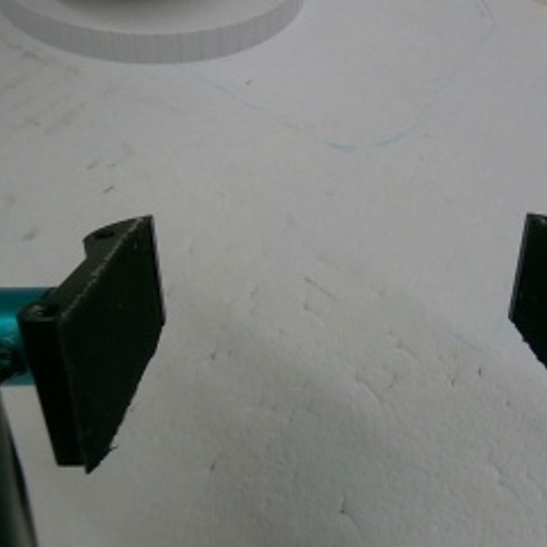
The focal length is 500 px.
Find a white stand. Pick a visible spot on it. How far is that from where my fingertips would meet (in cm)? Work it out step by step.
Where the fingertips would meet: at (337, 301), depth: about 11.2 cm
White stand: at (128, 30), depth: about 22.4 cm
Ahead = object depth - fingertip depth = 22.4 - 11.2 = 11.2 cm
Right of the fingertips: about -8.6 cm
Down from the fingertips: about -11.7 cm
Distance = sqrt(ahead^2 + right^2 + down^2) = sqrt(11.2^2 + (-8.6)^2 + (-11.7)^2) = 18.3 cm
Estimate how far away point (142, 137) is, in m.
0.205
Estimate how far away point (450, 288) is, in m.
0.179
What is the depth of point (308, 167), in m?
0.206
